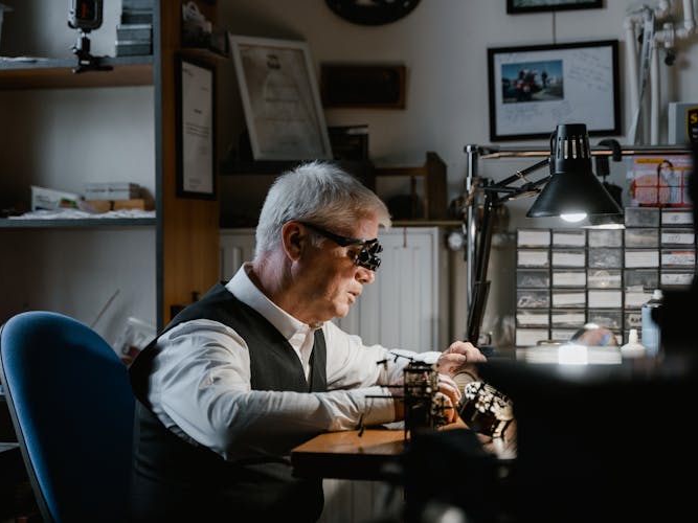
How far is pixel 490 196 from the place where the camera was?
2.96 m

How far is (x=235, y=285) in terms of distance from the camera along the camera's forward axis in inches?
88.8

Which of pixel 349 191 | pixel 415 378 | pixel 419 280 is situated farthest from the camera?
pixel 419 280

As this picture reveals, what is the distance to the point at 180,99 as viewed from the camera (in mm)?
3397

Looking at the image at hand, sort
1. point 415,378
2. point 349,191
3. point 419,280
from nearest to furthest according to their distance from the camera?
point 415,378 → point 349,191 → point 419,280

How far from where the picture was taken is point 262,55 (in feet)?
12.6

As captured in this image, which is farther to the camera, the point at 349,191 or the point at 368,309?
the point at 368,309

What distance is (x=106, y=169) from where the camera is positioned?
3.78 metres

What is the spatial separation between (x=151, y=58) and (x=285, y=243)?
134cm

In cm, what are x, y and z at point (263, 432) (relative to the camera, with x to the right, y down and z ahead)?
(-17, 34, 188)

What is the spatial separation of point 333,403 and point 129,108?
85.8 inches

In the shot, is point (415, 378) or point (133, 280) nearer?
point (415, 378)

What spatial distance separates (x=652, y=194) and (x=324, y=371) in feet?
5.21

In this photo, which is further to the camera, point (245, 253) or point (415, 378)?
point (245, 253)

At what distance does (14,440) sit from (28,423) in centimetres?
198

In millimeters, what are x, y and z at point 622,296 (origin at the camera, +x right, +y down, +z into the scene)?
(1001, 129, 3482)

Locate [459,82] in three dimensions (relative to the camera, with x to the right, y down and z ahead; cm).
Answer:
(46, -74, 389)

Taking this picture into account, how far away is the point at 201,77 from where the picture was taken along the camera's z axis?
3.58 meters

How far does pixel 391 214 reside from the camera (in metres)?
3.83

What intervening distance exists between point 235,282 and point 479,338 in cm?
138

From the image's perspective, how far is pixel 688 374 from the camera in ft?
2.34

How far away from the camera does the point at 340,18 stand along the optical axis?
3.95 meters

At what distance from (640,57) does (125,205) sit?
205 cm
